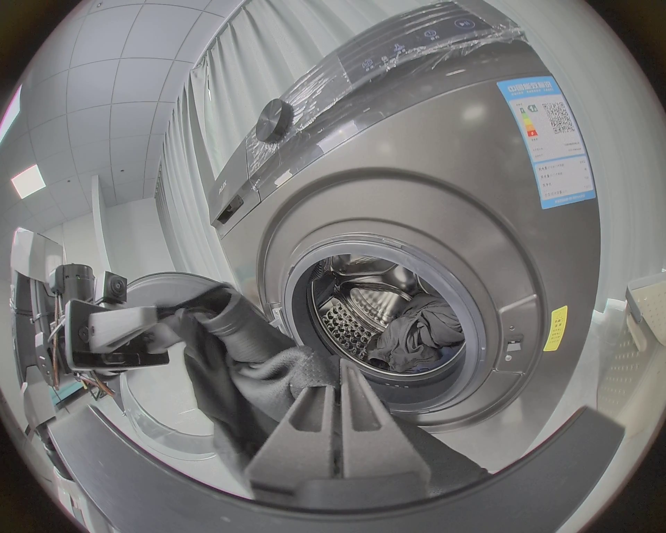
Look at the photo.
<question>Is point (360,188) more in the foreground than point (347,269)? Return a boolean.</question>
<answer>True</answer>
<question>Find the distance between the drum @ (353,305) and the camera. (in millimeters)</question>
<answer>630 mm</answer>
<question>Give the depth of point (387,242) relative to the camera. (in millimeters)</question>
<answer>178 mm</answer>
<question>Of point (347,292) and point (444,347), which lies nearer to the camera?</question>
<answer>Point (444,347)</answer>
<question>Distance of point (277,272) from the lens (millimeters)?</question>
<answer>315 mm</answer>
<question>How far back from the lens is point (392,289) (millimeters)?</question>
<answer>509 mm</answer>
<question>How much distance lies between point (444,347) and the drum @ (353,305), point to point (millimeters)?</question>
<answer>343 mm</answer>
